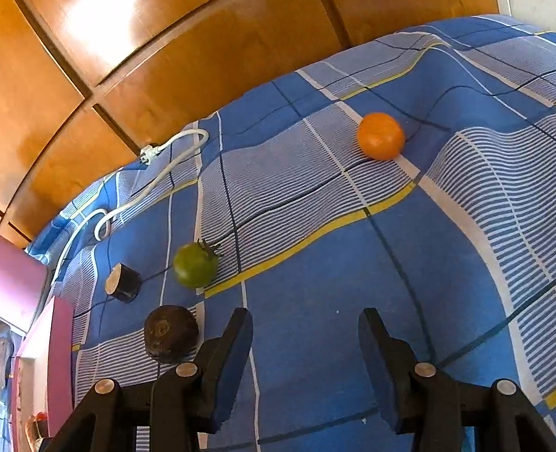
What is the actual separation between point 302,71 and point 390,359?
394 mm

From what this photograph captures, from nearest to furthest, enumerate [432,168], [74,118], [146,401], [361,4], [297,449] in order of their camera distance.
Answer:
[146,401] → [297,449] → [432,168] → [361,4] → [74,118]

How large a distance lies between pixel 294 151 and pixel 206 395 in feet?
0.727

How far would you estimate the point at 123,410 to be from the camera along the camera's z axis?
0.207ft

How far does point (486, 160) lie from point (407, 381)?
0.422 ft

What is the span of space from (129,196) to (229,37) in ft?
0.915

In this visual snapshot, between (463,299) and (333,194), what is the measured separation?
121 millimetres

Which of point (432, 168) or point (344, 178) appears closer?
point (432, 168)

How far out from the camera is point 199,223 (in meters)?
0.255

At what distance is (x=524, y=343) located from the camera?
0.257ft

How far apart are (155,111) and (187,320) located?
0.371 meters

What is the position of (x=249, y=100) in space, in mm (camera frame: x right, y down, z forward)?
(-42, -176, 374)

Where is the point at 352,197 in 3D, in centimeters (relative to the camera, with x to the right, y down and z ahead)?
(5.0, -1.9, 18.8)

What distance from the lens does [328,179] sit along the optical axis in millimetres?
212

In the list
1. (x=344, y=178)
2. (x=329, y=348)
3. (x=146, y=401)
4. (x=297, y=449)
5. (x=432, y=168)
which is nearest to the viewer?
(x=146, y=401)

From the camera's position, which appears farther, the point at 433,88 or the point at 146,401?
the point at 433,88

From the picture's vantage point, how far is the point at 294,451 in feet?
0.328

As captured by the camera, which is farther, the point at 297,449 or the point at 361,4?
the point at 361,4

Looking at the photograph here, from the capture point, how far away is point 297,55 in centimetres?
39.6

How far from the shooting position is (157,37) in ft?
1.089

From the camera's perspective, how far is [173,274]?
0.761 feet

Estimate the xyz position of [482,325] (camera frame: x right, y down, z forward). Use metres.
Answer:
(0.077, 0.037, 0.083)

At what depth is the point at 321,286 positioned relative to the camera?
157 millimetres
